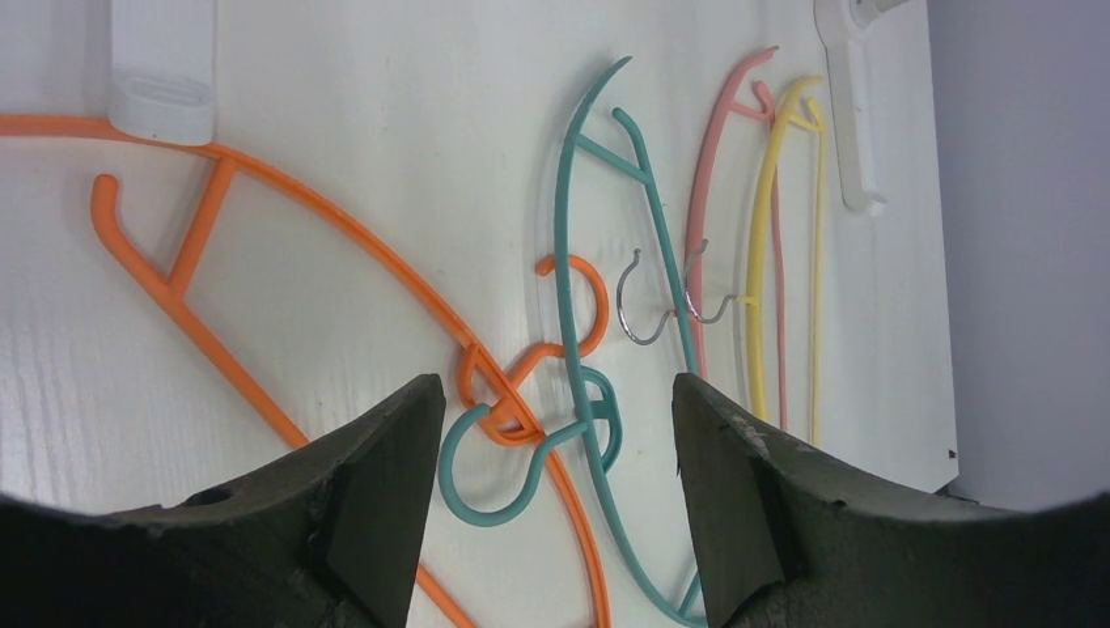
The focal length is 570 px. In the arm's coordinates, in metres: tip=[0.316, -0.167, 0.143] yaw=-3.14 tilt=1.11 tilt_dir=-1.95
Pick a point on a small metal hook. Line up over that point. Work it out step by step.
Small metal hook: pixel (642, 340)
Spot straight below the gripper: (382, 380)
Offset right in the picture ≈ 0.151 m
Offset up in the picture ≈ 0.022 m
Picture right, in the arm's axes = (cos(yaw), sin(yaw)) = (cos(-3.14), sin(-3.14)) = (-1.000, -0.002)
Picture up, in the arm's axes = (-sin(yaw), cos(yaw)) = (0.002, -1.000)
Move = offset right × picture right + offset up × picture up = 0.151 × (-1.000, -0.002) + 0.022 × (0.002, -1.000) = (-0.151, -0.022) m
New position = tip + move = (0.316, -0.167) + (-0.151, -0.022) = (0.165, -0.189) m
Length of the move = √((-0.151)² + (-0.022)²) = 0.153 m
Already lined up (within 0.02 m)? 0.153 ≥ 0.02, so no
